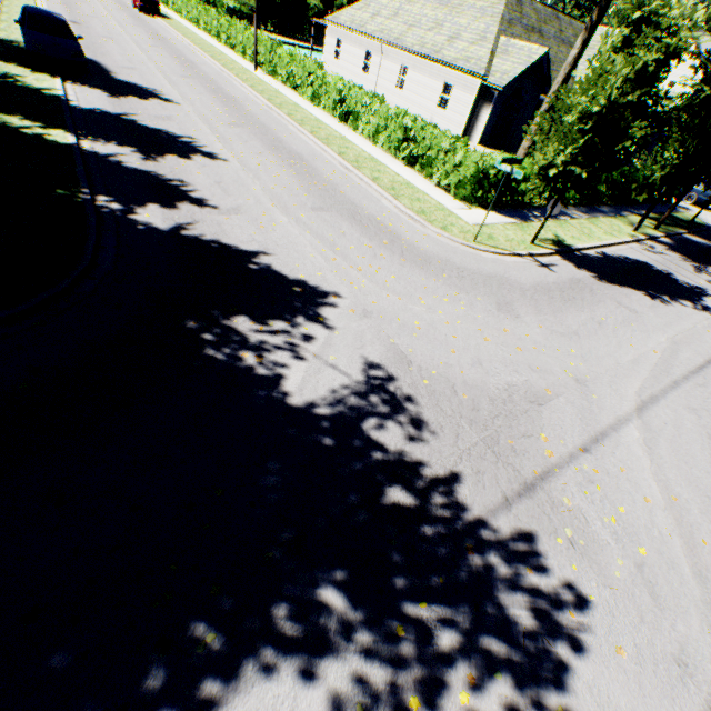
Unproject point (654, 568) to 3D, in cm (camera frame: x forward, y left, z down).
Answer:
(483, -407, 289)

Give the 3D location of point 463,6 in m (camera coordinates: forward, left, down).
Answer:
(25.02, -7.62, -24.59)

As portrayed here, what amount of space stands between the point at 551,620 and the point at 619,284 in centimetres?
1141

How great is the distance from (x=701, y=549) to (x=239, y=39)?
125 feet

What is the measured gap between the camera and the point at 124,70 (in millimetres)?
17562

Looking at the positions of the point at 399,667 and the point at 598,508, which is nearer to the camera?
the point at 399,667

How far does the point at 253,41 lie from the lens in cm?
2553

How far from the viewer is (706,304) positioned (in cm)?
1216

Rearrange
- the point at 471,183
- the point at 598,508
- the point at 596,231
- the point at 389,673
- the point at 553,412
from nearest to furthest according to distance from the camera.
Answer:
the point at 389,673
the point at 598,508
the point at 553,412
the point at 471,183
the point at 596,231

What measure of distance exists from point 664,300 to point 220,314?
13.7 m

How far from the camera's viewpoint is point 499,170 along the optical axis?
13211mm

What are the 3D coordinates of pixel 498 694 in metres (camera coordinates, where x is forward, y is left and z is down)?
(3.51, -1.41, 3.35)

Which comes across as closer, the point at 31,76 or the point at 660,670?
the point at 660,670

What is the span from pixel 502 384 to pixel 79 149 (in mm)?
12873

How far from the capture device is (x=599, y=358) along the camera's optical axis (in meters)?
8.27

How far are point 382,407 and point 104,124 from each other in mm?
13803

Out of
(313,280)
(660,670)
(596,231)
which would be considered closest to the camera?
(660,670)

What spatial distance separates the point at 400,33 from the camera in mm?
26578

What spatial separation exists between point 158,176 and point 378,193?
7.10 meters

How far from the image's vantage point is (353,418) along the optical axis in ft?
18.1

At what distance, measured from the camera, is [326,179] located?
1284cm

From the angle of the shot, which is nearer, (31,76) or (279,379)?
(279,379)

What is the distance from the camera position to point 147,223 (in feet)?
26.9
